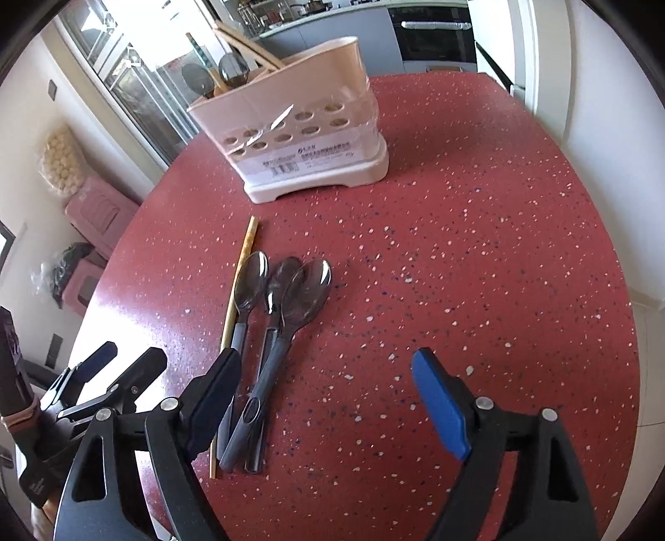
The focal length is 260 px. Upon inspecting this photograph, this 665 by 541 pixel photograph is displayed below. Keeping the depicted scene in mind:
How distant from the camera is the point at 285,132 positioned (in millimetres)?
185

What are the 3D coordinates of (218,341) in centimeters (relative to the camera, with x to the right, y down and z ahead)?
(-8.8, 4.7, 19.4)

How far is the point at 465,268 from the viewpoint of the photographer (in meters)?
0.157

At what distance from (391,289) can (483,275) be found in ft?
0.216

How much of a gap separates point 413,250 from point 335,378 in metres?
0.105

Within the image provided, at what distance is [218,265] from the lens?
240 mm

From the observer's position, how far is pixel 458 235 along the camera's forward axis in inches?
6.71

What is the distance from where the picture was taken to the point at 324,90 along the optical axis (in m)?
0.148

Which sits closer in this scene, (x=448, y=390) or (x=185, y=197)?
(x=448, y=390)

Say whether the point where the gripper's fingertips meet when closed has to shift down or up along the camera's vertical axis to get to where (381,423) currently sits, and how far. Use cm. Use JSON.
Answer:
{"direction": "down", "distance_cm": 4.3}

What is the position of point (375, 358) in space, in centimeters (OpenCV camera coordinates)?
(3.1, 4.5, 15.0)

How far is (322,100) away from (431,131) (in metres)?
0.159

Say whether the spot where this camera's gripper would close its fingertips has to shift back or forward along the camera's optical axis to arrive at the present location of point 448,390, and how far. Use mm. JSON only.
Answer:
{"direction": "back", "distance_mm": 54}

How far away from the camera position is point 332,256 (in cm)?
19.8

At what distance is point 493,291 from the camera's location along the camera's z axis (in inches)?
5.60

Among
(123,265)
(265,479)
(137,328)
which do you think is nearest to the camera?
(265,479)

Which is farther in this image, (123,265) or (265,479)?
(123,265)

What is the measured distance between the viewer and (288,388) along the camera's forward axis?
15.8 cm

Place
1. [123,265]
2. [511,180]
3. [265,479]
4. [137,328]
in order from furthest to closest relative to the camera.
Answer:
1. [123,265]
2. [137,328]
3. [511,180]
4. [265,479]

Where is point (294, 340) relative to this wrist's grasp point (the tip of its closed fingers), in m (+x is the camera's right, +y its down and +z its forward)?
(-0.023, 0.002, 0.044)

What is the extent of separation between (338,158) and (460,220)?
11.6cm

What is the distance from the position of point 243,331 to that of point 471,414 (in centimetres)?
16.2

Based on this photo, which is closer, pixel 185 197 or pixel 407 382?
pixel 407 382

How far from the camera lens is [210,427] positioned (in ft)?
0.234

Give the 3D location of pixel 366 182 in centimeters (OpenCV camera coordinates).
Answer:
(3.8, -9.5, 22.3)

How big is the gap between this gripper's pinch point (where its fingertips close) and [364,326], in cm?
4.2

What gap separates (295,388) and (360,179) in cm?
18.4
